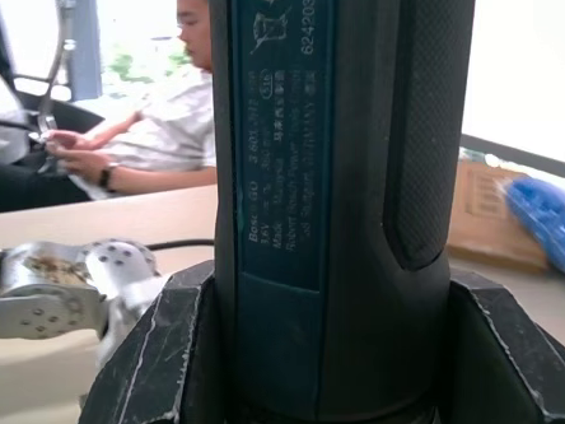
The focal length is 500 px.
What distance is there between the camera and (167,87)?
1.377 metres

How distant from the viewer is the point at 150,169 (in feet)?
4.063

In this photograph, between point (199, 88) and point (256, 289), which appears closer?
point (256, 289)

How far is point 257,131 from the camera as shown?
0.064 m

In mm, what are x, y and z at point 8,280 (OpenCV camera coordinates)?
(-179, 45, 324)

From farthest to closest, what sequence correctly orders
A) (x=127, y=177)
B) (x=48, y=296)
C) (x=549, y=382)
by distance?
(x=127, y=177)
(x=48, y=296)
(x=549, y=382)

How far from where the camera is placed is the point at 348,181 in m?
0.062

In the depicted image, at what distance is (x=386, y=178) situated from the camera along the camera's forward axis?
0.204ft

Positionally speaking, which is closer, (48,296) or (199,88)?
(48,296)

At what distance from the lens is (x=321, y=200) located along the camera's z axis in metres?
0.063

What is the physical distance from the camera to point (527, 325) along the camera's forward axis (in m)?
0.068

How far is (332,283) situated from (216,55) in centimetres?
3.4

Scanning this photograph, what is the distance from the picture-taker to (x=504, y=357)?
0.206 ft

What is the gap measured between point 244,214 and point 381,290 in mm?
21

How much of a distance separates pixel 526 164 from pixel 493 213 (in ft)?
1.103

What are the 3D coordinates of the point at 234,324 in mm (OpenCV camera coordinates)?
(-7, 17, 74)

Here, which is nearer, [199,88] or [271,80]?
[271,80]

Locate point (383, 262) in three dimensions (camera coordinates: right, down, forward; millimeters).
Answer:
(13, 7, 65)

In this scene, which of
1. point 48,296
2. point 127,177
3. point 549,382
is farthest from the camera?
point 127,177

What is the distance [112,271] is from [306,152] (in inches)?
12.14

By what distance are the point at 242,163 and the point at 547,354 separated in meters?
0.047

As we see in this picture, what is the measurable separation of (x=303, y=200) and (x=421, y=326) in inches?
1.06

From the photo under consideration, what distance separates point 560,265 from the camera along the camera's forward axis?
56.3 cm
